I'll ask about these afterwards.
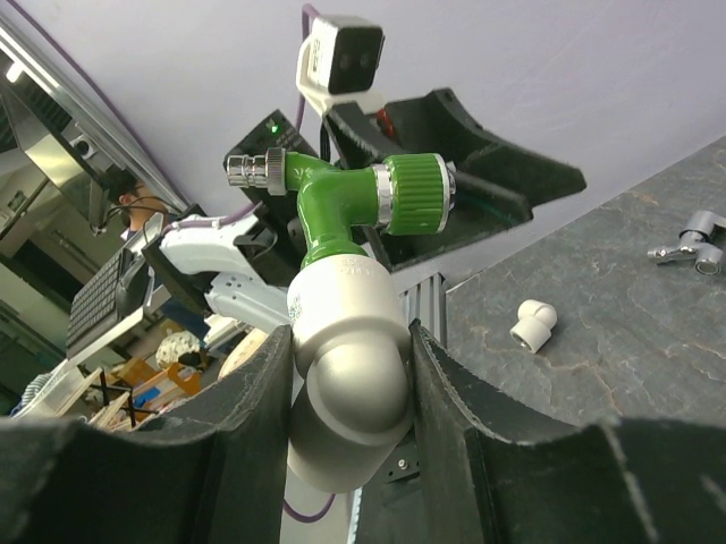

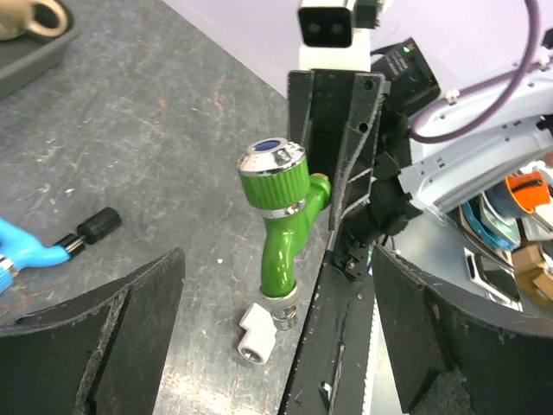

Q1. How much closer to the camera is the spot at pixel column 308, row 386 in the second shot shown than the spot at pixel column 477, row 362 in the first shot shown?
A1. 0.144 m

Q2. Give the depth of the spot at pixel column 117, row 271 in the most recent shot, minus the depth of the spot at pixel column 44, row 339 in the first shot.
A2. -4.149 m

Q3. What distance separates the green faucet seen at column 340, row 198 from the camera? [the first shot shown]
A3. Approximately 0.180 m

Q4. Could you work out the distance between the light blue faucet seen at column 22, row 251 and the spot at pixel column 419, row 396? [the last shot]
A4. Approximately 0.362 m

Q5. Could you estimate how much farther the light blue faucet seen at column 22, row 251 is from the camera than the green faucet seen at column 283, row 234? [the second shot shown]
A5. Approximately 0.129 m

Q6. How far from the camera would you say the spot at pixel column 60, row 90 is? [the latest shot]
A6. Approximately 0.468 m

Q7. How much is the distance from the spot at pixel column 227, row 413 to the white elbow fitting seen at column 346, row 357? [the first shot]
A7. Approximately 0.048 m

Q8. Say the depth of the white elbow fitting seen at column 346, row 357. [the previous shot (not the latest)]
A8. Approximately 0.124 m

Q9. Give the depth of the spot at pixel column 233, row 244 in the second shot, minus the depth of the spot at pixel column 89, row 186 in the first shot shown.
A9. -0.192 m

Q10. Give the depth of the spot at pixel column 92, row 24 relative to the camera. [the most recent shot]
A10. Approximately 0.568 m

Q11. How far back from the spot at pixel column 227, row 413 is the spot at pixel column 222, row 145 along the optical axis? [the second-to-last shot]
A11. Approximately 0.678 m

